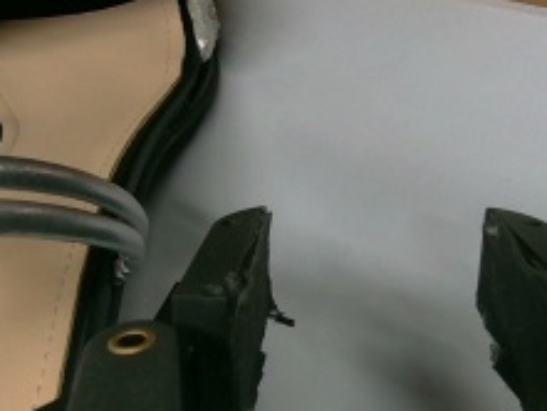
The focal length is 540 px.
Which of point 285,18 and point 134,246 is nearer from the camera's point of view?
point 134,246

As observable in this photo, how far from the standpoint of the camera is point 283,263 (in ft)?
0.493

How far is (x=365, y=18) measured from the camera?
189 millimetres

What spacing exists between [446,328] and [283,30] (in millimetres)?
121

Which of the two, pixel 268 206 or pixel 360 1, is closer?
pixel 268 206

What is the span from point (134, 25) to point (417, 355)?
0.145 meters

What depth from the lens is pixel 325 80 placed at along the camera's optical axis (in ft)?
0.588

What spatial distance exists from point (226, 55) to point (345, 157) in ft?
0.212

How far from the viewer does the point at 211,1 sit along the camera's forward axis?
0.179 meters

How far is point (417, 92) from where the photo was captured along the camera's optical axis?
0.167 metres

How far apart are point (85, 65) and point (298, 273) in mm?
105

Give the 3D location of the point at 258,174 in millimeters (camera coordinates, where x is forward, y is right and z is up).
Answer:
(167, -4, 9)

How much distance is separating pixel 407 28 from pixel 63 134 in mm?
115

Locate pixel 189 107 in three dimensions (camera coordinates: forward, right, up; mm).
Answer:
(169, -25, 30)

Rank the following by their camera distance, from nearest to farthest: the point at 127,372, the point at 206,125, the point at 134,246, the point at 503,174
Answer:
the point at 127,372 → the point at 134,246 → the point at 503,174 → the point at 206,125

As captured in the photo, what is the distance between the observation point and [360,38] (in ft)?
0.605

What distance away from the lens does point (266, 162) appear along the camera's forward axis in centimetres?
16.9

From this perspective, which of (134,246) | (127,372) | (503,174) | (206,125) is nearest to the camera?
(127,372)

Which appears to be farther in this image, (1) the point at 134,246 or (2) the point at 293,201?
(2) the point at 293,201

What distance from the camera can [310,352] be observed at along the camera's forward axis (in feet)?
0.446

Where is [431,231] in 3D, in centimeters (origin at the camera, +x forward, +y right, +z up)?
(14.3, 4.3, -0.7)

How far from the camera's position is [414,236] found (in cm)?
14.4

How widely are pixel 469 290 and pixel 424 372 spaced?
0.024m
